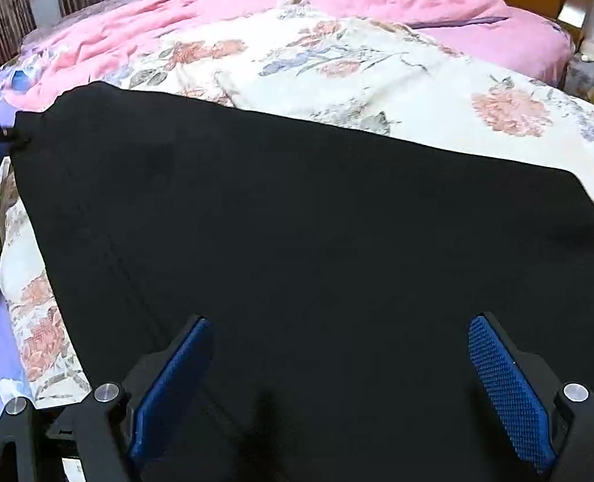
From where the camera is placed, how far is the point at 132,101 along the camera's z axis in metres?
0.35

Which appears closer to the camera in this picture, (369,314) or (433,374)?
(433,374)

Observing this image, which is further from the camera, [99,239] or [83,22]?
[83,22]

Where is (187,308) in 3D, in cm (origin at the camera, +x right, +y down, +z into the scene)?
(-5.8, 3.6, 18.1)

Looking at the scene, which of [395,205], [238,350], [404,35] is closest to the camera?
[238,350]

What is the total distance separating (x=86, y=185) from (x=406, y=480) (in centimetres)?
30.2

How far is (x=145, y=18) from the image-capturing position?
84.1 centimetres

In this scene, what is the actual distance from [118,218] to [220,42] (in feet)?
1.34

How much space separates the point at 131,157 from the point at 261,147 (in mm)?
117

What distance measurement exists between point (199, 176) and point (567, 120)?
361mm

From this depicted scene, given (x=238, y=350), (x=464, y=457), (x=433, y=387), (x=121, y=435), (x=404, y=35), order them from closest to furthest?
(x=121, y=435) < (x=464, y=457) < (x=433, y=387) < (x=238, y=350) < (x=404, y=35)

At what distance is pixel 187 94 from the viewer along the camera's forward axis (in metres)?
0.39

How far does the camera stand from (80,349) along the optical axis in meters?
0.17

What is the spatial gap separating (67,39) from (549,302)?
3.791ft

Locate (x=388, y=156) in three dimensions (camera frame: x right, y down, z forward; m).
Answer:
(0.062, -0.058, 0.233)

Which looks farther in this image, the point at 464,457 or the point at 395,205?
the point at 395,205

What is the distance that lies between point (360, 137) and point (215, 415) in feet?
0.67

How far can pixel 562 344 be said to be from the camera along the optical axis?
0.439 feet

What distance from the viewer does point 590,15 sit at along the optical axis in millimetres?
906

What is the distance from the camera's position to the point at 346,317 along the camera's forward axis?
167mm

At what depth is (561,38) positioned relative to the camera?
0.86 m

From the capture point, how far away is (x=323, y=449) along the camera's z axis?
12.8 cm

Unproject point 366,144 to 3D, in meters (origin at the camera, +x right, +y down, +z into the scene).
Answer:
(0.048, -0.068, 0.244)
